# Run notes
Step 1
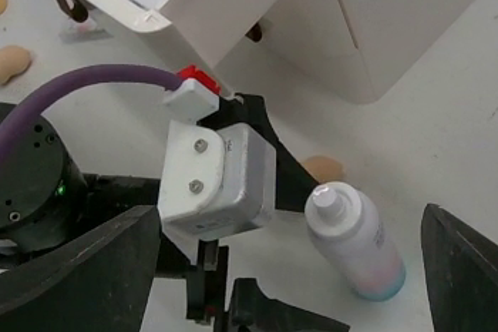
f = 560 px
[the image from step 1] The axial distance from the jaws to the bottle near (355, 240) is 8 cm.
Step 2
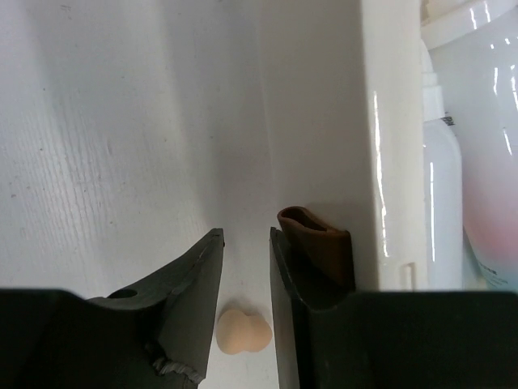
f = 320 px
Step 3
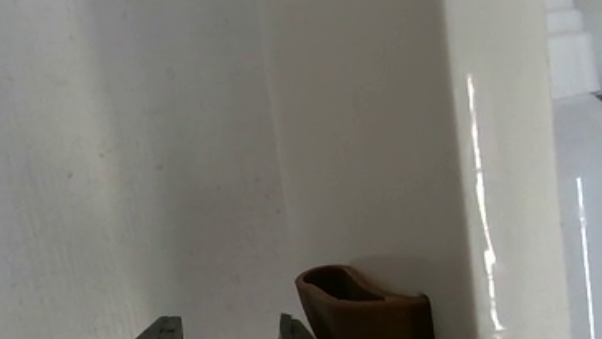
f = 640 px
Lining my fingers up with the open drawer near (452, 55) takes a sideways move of 3 cm to the right.
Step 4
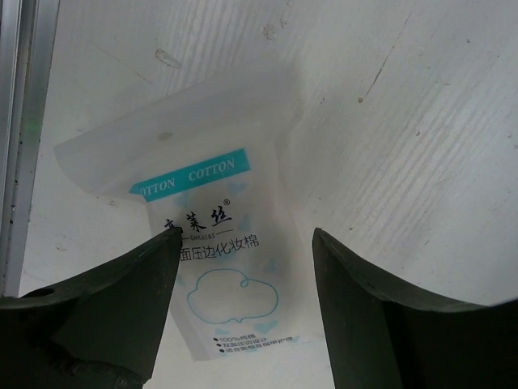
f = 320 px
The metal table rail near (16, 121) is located 15 cm from the end effector's fingertips.
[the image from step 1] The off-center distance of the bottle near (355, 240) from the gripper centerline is 3 cm to the right.
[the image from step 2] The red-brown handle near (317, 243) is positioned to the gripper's right.
